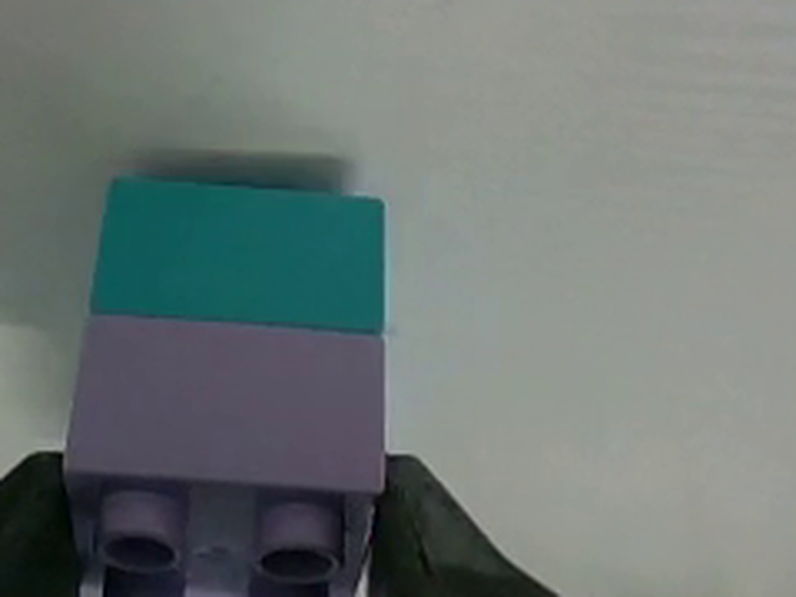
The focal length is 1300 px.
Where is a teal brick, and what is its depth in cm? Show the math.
Pixel: (190, 253)
Edges: (100, 244), (381, 265)
Span in the image = √((381 − 100)² + (265 − 244)²) = 282 px
Physical span ≈ 3.0 cm
Depth = focal length × physical span / span in the image = 1300 × 3.0 / 282 = 13.8 cm
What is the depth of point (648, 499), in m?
0.223
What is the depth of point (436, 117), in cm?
15.1
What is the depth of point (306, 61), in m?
0.145
